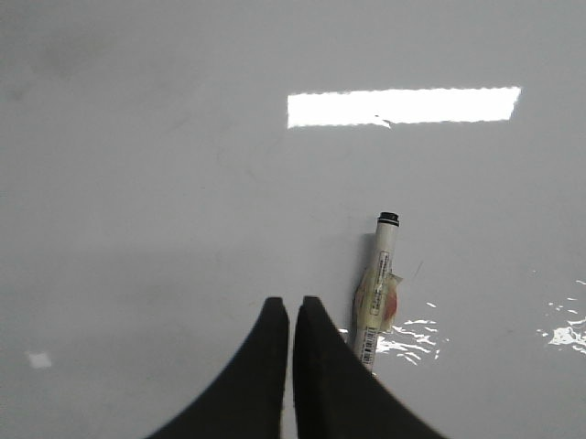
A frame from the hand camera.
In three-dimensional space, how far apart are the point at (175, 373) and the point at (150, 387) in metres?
approx. 0.018 metres
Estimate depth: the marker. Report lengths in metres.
approx. 0.312 metres
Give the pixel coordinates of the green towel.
no green towel visible
